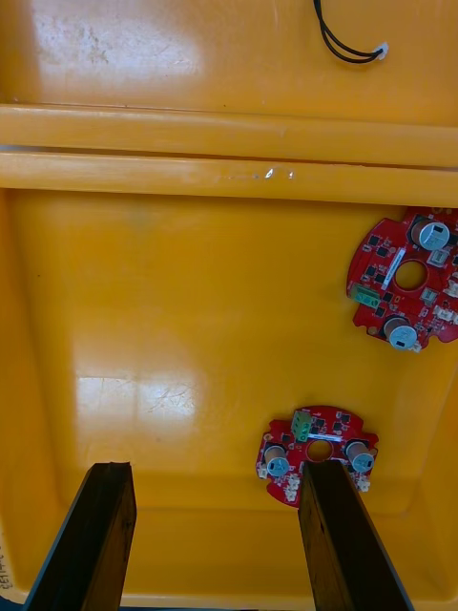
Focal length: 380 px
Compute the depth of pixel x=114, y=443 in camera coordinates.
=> Approximately 11.5 in.
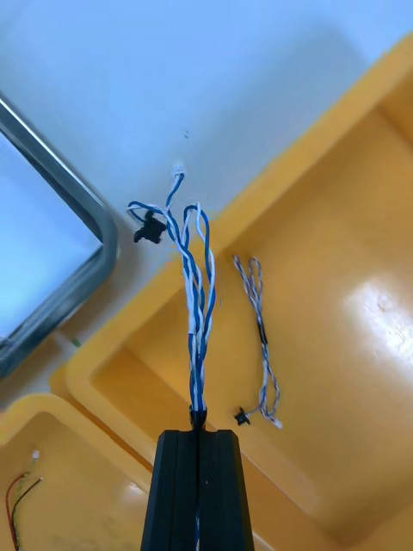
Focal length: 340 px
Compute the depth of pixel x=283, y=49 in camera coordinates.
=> Approximately 9.1 in.
